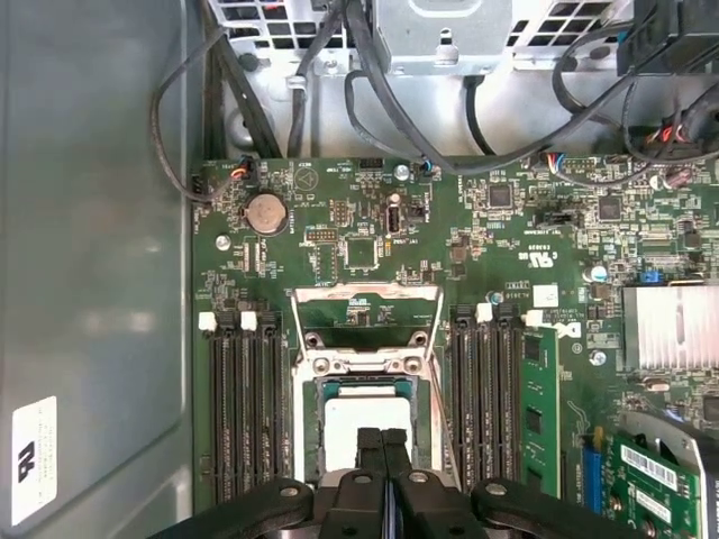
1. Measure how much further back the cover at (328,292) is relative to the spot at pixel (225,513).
13.5 cm
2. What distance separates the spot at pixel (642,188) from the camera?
23.5 cm
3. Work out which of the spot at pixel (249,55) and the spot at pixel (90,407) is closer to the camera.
The spot at pixel (90,407)
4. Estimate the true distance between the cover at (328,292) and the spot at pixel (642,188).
17.5 cm
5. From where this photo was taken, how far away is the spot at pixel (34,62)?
12.3 cm
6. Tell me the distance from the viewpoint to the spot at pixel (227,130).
25.1 cm
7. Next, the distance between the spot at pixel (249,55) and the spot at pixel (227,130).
4.3 cm
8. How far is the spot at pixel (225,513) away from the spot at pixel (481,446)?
16.6 cm
